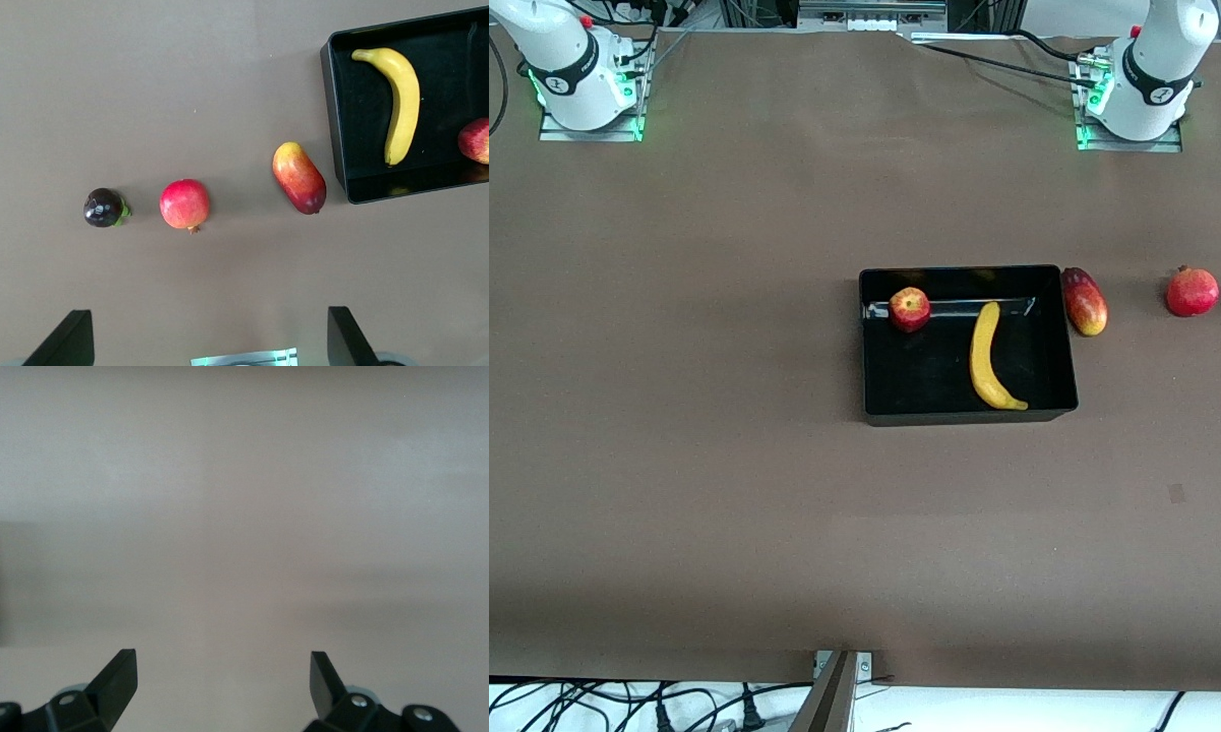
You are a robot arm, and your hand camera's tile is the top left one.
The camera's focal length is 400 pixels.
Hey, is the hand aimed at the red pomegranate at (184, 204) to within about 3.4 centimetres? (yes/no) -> no
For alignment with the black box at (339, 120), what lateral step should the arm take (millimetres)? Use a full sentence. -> The sideways correction needed to align the end effector with the black box at (339, 120) is 150 millimetres to the right.
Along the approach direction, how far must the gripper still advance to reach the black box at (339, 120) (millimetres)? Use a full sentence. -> In the pointing direction, the distance still to close between the jaws and the black box at (339, 120) is 399 millimetres.
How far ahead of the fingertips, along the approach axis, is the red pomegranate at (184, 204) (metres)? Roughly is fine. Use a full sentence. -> The remaining forward travel before the fingers are even with the red pomegranate at (184, 204) is 0.44 metres.
